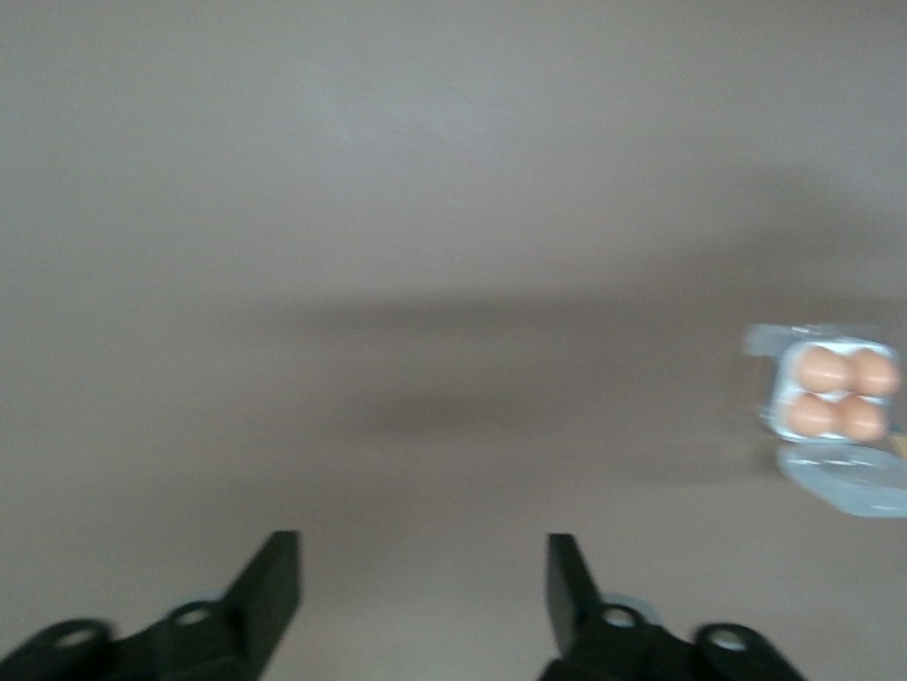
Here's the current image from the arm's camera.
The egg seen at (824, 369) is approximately 2.0 inches in width.
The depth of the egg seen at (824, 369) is 19.8 inches.
